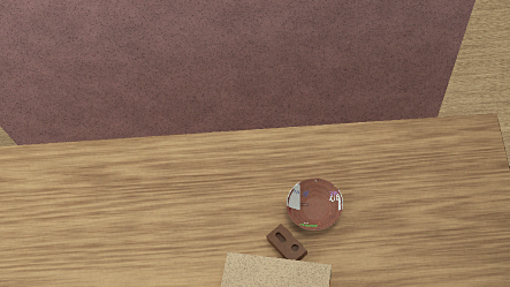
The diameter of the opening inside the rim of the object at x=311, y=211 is 9.6 centimeters.
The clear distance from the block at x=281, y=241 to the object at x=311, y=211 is 1.7 centimeters.
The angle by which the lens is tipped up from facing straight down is 29°.
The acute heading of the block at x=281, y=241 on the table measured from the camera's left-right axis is 50°.
